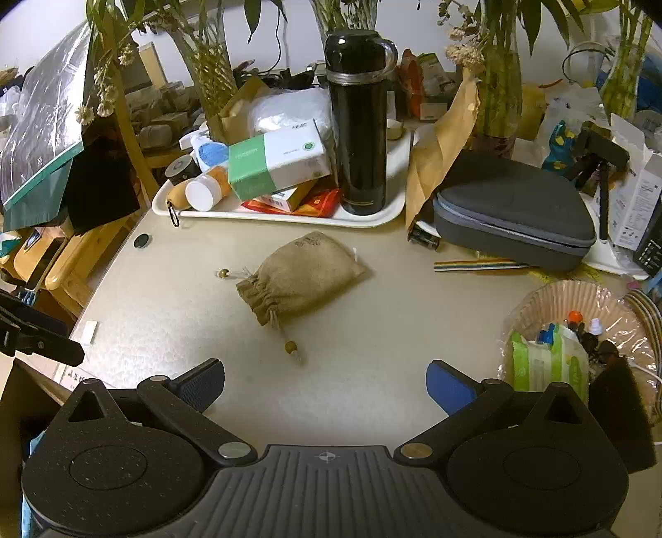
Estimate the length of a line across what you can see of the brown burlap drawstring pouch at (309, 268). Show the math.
Physical size ≈ 12.8 cm
Endpoints: (250, 307), (344, 247)
Apparent size = √((344 - 250)² + (307 - 247)²) = 112 px
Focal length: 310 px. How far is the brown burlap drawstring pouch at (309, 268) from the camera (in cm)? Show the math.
Depth = focal length × physical size / apparent size = 310 × 12.8 / 112 = 35.4 cm
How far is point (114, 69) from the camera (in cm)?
25.9
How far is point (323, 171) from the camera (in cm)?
39.1
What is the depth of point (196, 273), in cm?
39.8
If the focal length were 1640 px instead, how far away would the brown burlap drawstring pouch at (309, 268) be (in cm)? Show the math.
Depth = focal length × physical size / apparent size = 1640 × 12.8 / 112 = 187.4 cm
